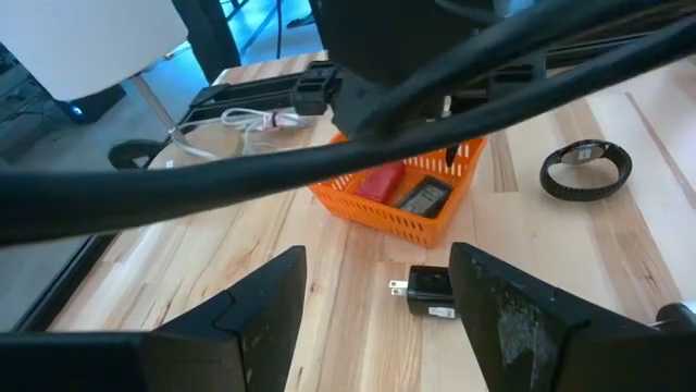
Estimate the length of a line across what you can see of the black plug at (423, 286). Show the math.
True size ≈ 3.6 cm
Endpoints: (423, 266), (423, 314)
Size in pixels = 314 - 266 = 48 px
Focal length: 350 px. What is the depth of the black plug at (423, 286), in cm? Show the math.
Depth = focal length × true size / size in pixels = 350 × 3.6 / 48 = 26.2 cm
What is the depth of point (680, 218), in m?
0.28
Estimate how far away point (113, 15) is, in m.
0.32
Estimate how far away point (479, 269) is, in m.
0.09
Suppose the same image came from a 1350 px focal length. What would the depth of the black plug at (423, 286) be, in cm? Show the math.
Depth = focal length × true size / size in pixels = 1350 × 3.6 / 48 = 101.2 cm
